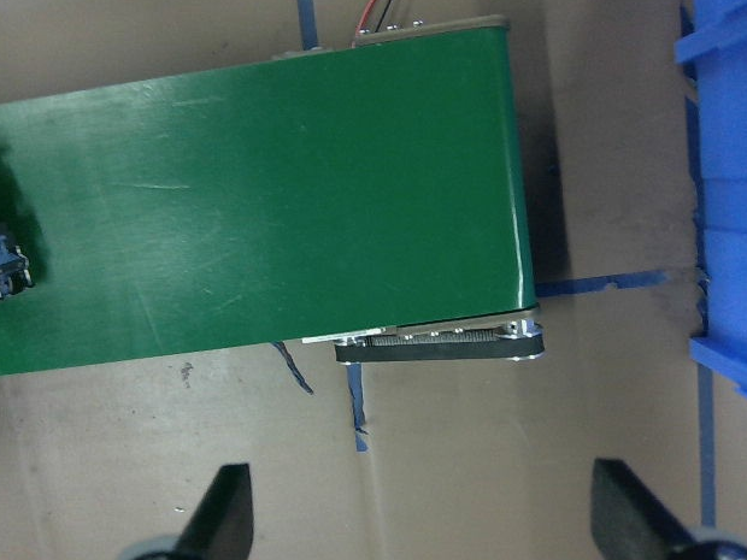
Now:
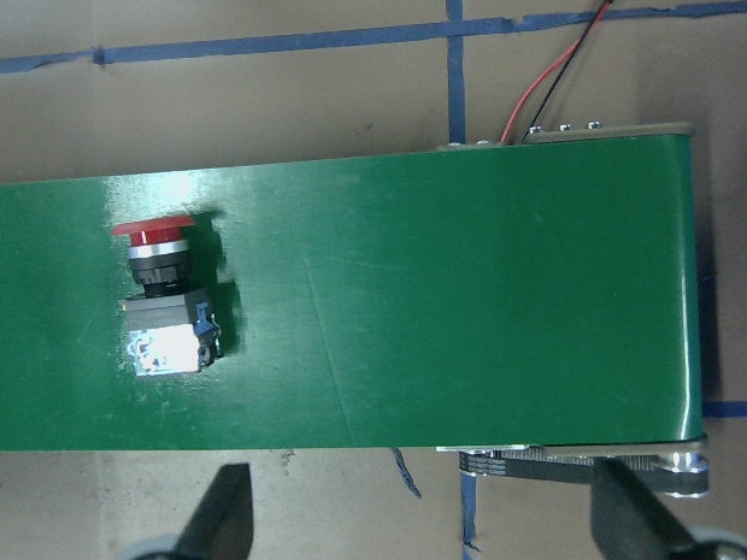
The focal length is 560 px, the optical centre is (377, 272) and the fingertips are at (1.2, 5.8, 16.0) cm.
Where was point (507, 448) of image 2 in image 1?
[368, 333]
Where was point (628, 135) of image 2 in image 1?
[445, 31]
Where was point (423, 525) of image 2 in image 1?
[318, 418]
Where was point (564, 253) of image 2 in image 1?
[396, 149]
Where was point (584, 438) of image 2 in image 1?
[433, 316]
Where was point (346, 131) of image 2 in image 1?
[202, 52]
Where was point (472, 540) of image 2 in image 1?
[363, 425]
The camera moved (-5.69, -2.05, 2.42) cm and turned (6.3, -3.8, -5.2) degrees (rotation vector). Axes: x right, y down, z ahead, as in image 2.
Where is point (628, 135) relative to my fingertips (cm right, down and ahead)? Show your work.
Same point in image 1: (445, 31)
Lens distortion: small
Without the rotation = (445, 31) rotated by (-6.3, 3.8, 5.2) degrees = (498, 107)
Shift in x = 498 - 628 = -130 px
Pixels from centre = 498 - 377 = 121 px
Depth = (focal length * move right - pixels from centre * move ahead) / shift = (560 * (-5.69) - 121 * 2.42) / (-130) = (-3186.4 - 292.82) / (-130) = -3479.22 / (-130) = 26.8 cm
Right of the camera = (x - centre x) * depth / focal length = (628 - 377) * 26.8 / 560 = 12.0 cm
Down from the camera = (y - centre y) * depth / focal length = (135 - 272) * 26.8 / 560 = -6.6 cm
Offset = (right, down, depth) - fingertips = (12.0, -6.6, 26.8) - (1.2, 5.8, 16.0) = (10.8, -12.4, 10.8) cm
Is that point where the fingertips would close? no
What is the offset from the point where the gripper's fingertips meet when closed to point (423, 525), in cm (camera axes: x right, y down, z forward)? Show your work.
Same point in image 1: (318, 418)
Lens distortion: small
Without the rotation = (318, 418) rotated by (-6.3, 3.8, 5.2) degrees = (338, 480)
Shift in x = 338 - 423 = -85 px
Pixels from centre = 338 - 377 = -39 px
Depth = (focal length * move right - pixels from centre * move ahead) / shift = (560 * (-5.69) - (-39) * 2.42) / (-85) = (-3186.4 - (-94.38)) / (-85) = -3092.02 / (-85) = 36.4 cm
Right of the camera = (x - centre x) * depth / focal length = (423 - 377) * 36.4 / 560 = 3.0 cm
Down from the camera = (y - centre y) * depth / focal length = (525 - 272) * 36.4 / 560 = 16.4 cm
Offset = (right, down, depth) - fingertips = (3.0, 16.4, 36.4) - (1.2, 5.8, 16.0) = (1.8, 10.6, 20.4) cm
Is that point where the fingertips would close? no
